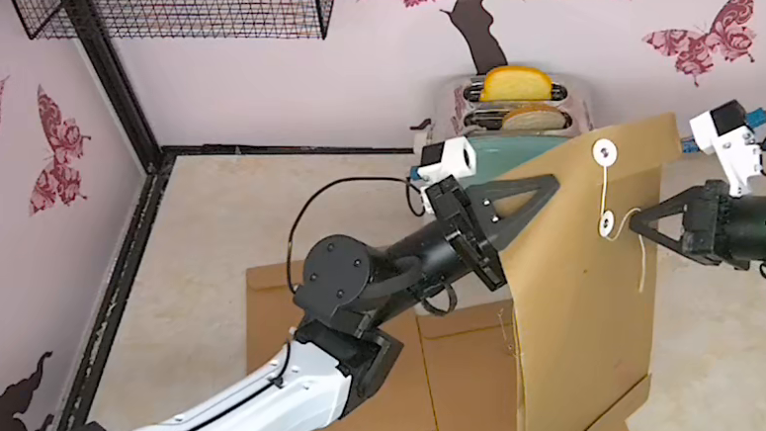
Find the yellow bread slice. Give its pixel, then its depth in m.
(513, 83), 1.043 m
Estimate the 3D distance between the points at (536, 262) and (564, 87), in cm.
51.1
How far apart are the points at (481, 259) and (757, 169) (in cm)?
25.8
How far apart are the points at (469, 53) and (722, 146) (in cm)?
57.5
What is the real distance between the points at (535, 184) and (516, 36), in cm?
55.3
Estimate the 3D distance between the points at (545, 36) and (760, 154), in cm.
54.9
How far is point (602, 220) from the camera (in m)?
0.644
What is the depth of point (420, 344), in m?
0.990
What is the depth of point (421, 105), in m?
1.185
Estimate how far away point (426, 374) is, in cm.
95.9
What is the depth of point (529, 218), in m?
0.611
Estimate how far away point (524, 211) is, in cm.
61.1
